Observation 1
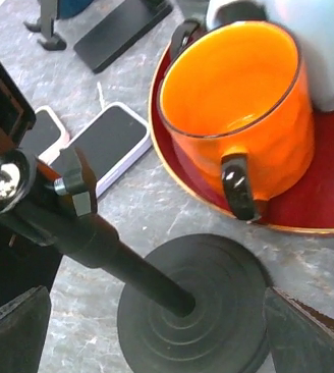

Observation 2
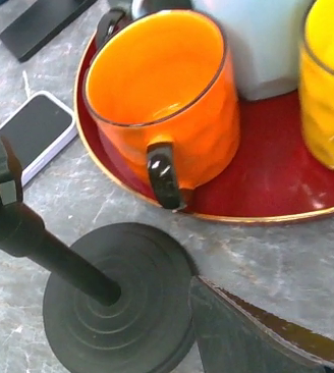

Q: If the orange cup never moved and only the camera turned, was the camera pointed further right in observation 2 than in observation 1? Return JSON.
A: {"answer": "yes"}
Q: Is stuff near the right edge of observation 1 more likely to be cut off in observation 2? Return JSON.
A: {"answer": "no"}
